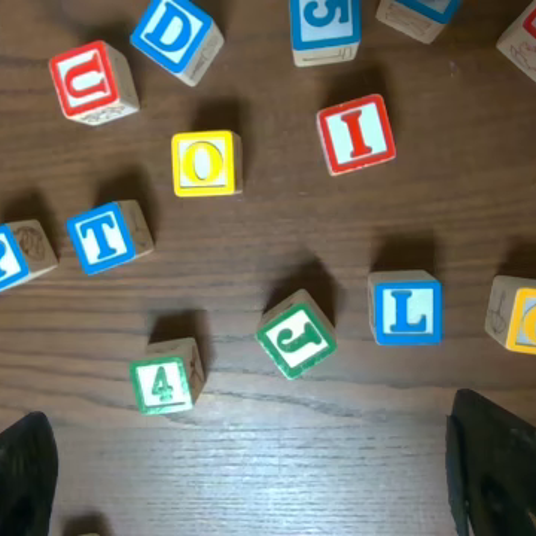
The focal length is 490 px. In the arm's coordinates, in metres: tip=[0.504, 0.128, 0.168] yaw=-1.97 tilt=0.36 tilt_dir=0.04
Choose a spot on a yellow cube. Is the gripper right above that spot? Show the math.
Yellow cube: pixel (207, 173)
Going straight down, the gripper lands at: (285, 306)
Offset right in the image ≈ -0.038 m
Offset up in the image ≈ 0.063 m
Image right, in the arm's axes = (cos(yaw), sin(yaw)) = (cos(-1.97), sin(-1.97)) = (-0.389, -0.921)
Image up, in the arm's axes = (-sin(yaw), cos(yaw)) = (0.921, -0.389)
Move = offset right × image right + offset up × image up = -0.038 × (-0.389, -0.921) + 0.063 × (0.921, -0.389) = (0.073, 0.010) m
Goal = tip + move = (0.504, 0.128) + (0.073, 0.010) = (0.577, 0.138) m
Length of the move = √(0.073² + 0.010²) = 0.074 m
Lined up (within 0.02 m)? 0.074 ≥ 0.02, so no
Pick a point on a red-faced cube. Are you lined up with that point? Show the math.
Red-faced cube: pixel (353, 125)
Going straight down, the gripper lands at: (285, 306)
Offset right in the image ≈ 0.030 m
Offset up in the image ≈ 0.084 m
Image right, in the arm's axes = (cos(yaw), sin(yaw)) = (cos(-1.97), sin(-1.97)) = (-0.389, -0.921)
Image up, in the arm's axes = (-sin(yaw), cos(yaw)) = (0.921, -0.389)
Move = offset right × image right + offset up × image up = 0.030 × (-0.389, -0.921) + 0.084 × (0.921, -0.389) = (0.066, -0.060) m
Goal = tip + move = (0.504, 0.128) + (0.066, -0.060) = (0.570, 0.068) m
Length of the move = √(0.066² + (-0.060)²) = 0.089 m
Lined up (within 0.02 m)? 0.089 ≥ 0.02, so no
